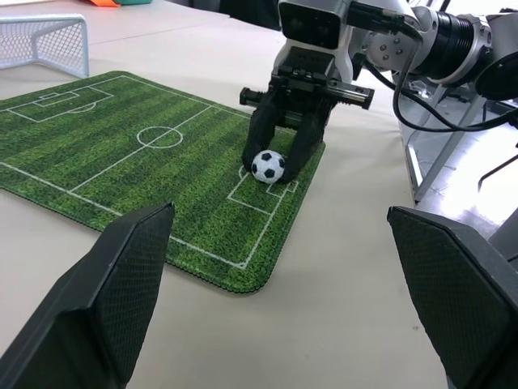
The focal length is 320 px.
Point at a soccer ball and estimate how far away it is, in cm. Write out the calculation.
Pixel: (269, 162)
Endpoints: (252, 161), (283, 171)
Apparent span = √((283 − 252)² + (171 − 161)²) = 33 px
Real span ≈ 2.2 cm
Distance from the camera = focal length × real span ÷ apparent span = 320 × 2.2 ÷ 33 = 21.3 cm
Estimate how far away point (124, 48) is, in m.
0.424
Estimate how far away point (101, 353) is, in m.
0.062
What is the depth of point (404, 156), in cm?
31.3
